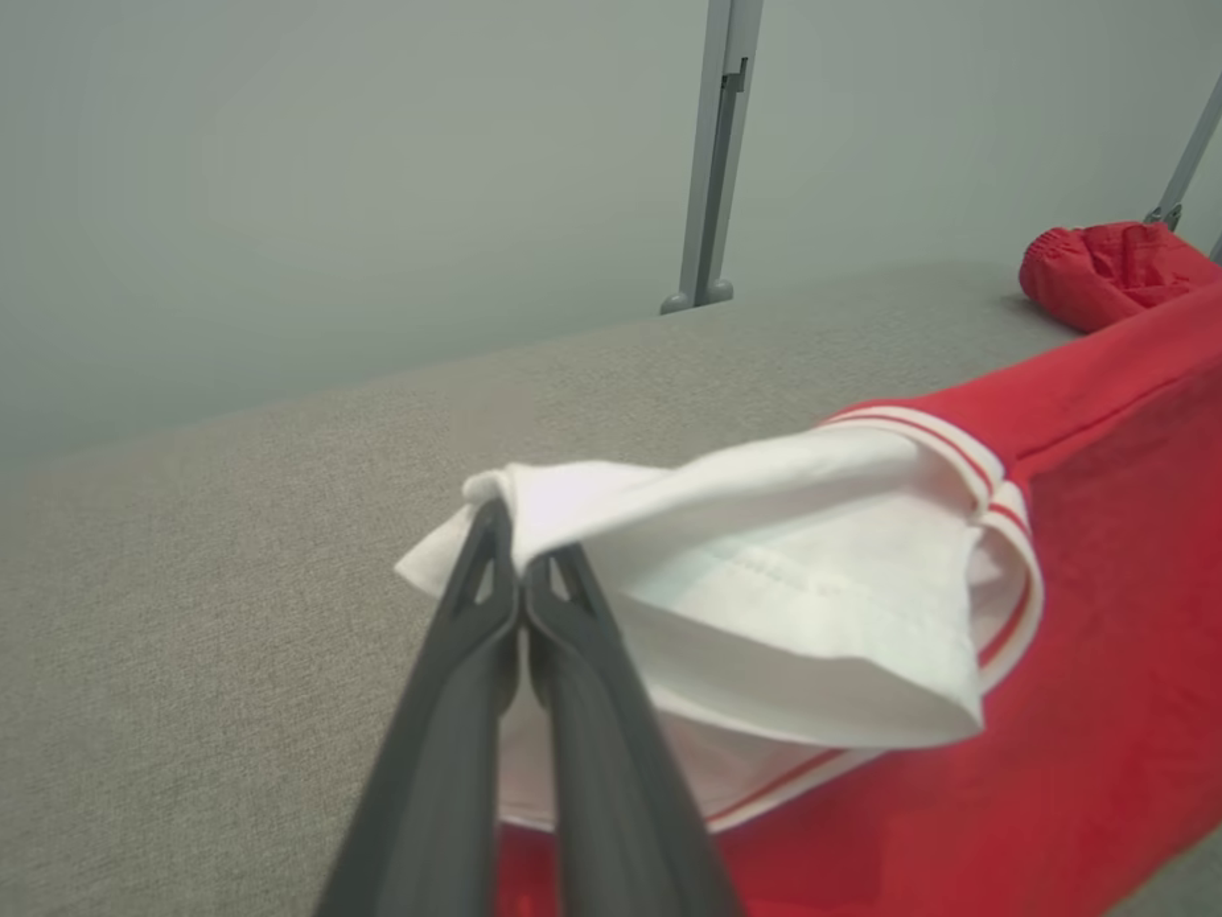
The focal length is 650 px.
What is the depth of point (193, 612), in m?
0.265
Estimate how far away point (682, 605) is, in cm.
10.6
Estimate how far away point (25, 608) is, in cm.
27.4
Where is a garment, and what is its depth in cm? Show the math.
Location: (1106, 271)
Opposite edges: (1029, 297), (1180, 239)
Apparent span = √((1180 − 1029)² + (297 − 239)²) = 162 px
Actual span ≈ 11.2 cm
Distance from the camera = focal length × actual span / apparent span = 650 × 11.2 / 162 = 44.9 cm
